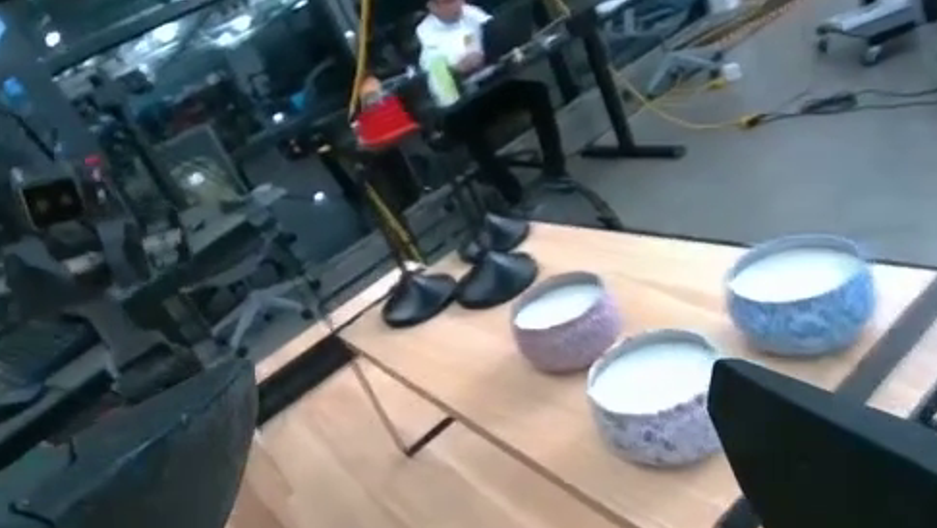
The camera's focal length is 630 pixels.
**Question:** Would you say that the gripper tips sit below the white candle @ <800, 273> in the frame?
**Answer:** Yes

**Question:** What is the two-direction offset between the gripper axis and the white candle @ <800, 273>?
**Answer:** Right 16.0 centimetres, down 4.7 centimetres

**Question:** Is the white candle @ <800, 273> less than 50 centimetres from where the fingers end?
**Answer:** Yes

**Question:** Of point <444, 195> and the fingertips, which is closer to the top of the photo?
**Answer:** Point <444, 195>

